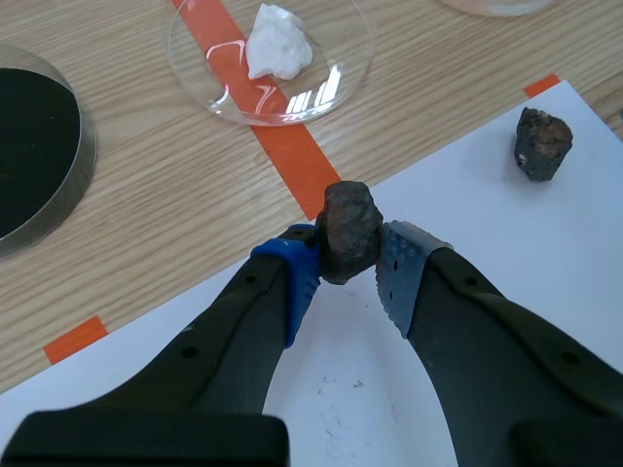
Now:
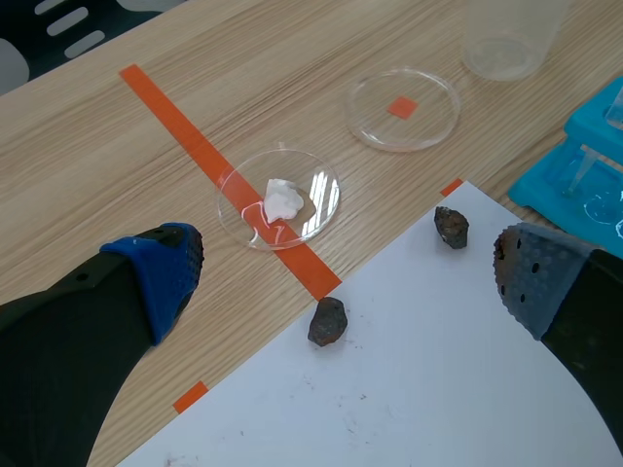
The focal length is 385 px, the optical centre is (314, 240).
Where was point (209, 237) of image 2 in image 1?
[147, 84]
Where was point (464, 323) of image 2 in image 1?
[528, 296]
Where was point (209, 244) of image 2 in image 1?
[145, 95]
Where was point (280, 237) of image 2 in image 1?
[265, 106]
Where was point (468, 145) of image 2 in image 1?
[577, 26]
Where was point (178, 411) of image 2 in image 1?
[51, 359]
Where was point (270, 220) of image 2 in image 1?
[252, 74]
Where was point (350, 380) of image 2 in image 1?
[342, 355]
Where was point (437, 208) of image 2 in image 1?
[527, 110]
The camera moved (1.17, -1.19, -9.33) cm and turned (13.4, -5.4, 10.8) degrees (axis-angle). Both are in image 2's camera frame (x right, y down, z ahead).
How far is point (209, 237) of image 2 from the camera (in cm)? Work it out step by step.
Match in image 1: (147, 84)
Lens distortion: small
Without the rotation = (147, 84) rotated by (-13.4, 5.4, -10.8) degrees = (180, 212)
Parallax in x = 180 - 209 = -29 px
Pixels from centre = 180 - 314 = -134 px
Depth = (focal length · move right - pixels from centre · move ahead) / parallax = (385 · 1.17 - (-134) · (-9.33)) / (-29) = (450.45 - 1250.22) / (-29) = -799.77 / (-29) = 27.6 cm
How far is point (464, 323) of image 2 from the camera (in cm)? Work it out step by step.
Match in image 1: (528, 296)
Lens distortion: small
Without the rotation = (528, 296) rotated by (-13.4, 5.4, -10.8) degrees = (608, 348)
Parallax in x = 608 - 464 = 144 px
Pixels from centre = 608 - 314 = 294 px
Depth = (focal length · move right - pixels from centre · move ahead) / parallax = (385 · 1.17 - 294 · (-9.33)) / 144 = (450.45 - (-2743.02)) / 144 = 3193.47 / 144 = 22.2 cm
